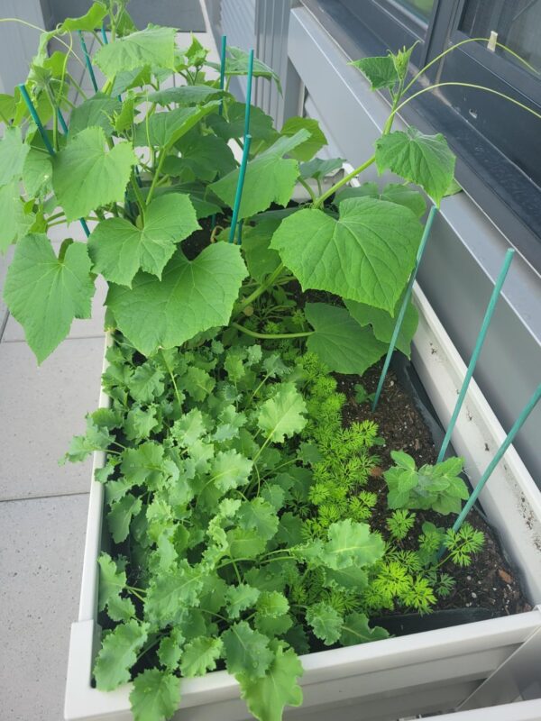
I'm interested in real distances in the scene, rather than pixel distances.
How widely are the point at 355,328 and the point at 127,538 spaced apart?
555 millimetres

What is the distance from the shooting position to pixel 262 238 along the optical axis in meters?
1.03

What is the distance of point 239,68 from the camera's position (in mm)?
1174

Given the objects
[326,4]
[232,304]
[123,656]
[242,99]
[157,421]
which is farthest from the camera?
[242,99]

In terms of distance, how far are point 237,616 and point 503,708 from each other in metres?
0.31

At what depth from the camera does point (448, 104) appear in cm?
121

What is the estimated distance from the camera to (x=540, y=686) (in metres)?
0.82

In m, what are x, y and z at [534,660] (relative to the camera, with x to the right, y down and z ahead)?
(0.36, 0.41, 0.79)

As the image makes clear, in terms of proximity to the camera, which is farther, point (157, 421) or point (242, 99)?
point (242, 99)

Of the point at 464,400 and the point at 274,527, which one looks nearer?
the point at 274,527

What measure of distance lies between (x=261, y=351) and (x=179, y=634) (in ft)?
1.68

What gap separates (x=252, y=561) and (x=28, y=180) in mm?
636

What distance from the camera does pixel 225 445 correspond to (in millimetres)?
893

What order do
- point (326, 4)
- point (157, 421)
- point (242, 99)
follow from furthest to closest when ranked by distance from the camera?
point (242, 99) > point (326, 4) > point (157, 421)

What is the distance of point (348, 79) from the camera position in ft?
4.69

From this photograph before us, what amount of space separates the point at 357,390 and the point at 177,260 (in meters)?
0.45

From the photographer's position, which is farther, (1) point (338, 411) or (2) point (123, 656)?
(1) point (338, 411)

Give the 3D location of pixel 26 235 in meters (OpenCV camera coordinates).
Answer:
(-0.38, -0.19, 0.89)

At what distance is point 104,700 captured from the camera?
66 cm

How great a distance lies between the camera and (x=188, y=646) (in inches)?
26.6

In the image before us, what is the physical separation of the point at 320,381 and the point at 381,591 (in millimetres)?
396

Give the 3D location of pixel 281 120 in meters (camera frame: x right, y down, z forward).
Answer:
(0.05, -0.98, 2.34)

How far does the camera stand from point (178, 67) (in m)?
1.07
